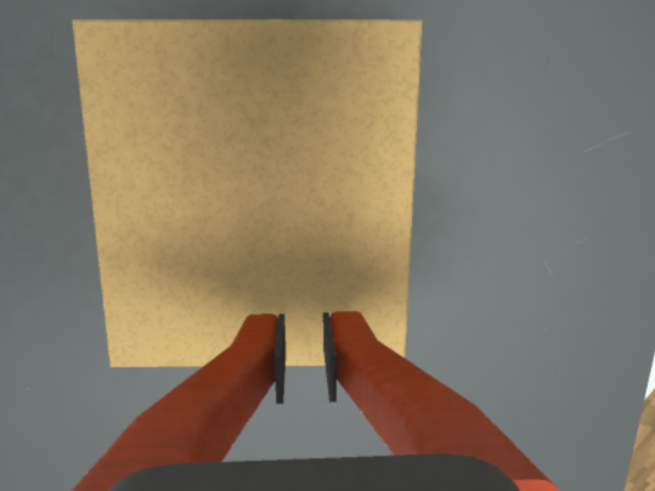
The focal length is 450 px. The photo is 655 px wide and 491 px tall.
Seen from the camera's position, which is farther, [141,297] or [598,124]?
[598,124]

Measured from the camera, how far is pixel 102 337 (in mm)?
192

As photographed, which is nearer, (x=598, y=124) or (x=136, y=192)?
(x=136, y=192)

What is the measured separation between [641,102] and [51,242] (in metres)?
0.244

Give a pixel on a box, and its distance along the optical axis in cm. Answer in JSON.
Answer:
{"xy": [248, 179], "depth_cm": 13.8}

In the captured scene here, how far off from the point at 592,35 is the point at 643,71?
0.082 ft

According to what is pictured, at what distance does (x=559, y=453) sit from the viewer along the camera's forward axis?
218 millimetres

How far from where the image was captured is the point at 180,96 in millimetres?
131

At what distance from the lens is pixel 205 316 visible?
0.149 meters

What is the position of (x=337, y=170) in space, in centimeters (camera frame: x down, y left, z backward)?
(-2.3, -0.3, -13.9)

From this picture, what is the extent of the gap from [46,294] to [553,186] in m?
0.217

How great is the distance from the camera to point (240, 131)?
134 millimetres

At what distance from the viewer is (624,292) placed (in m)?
0.199

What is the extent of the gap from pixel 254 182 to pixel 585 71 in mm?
136

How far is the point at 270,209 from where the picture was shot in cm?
14.1

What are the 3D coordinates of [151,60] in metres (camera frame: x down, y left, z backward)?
(-0.055, 0.052, -0.128)

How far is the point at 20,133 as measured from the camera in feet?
0.557
